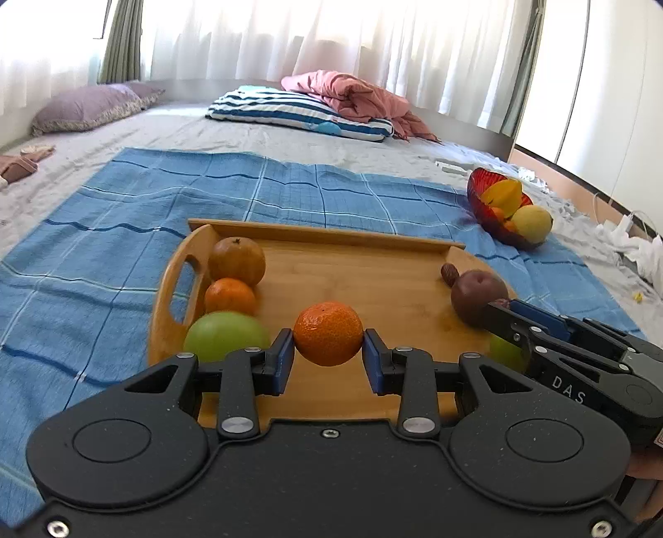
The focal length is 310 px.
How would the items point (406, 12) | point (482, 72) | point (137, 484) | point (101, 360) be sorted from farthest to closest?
point (482, 72)
point (406, 12)
point (101, 360)
point (137, 484)

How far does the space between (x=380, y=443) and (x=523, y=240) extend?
1.967ft

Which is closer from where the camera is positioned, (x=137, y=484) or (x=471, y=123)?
(x=137, y=484)

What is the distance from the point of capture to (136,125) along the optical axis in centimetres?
86.2

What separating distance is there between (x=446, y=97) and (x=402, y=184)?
1.28 metres

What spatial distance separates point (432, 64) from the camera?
1414 mm

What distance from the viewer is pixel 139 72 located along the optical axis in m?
1.18

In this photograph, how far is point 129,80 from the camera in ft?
3.73

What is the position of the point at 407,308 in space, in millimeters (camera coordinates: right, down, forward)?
(81, 50, 313)

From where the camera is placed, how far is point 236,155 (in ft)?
1.87

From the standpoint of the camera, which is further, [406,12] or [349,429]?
[406,12]

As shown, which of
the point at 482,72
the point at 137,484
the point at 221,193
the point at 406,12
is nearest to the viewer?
the point at 137,484

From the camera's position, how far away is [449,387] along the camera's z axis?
0.09 m

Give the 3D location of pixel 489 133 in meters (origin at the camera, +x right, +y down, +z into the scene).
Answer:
(1.017, -0.810, 1.662)

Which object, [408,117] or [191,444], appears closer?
[191,444]

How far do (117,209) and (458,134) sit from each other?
1826mm

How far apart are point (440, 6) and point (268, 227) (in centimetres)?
175.6

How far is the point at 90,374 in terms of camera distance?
0.576ft

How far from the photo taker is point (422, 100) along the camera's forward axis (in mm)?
1532

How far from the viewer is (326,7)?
119.7 centimetres

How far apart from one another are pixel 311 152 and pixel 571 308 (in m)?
0.71

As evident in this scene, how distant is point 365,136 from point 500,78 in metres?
1.20

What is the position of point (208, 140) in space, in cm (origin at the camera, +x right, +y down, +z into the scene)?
(-33.5, -33.3, 76.2)
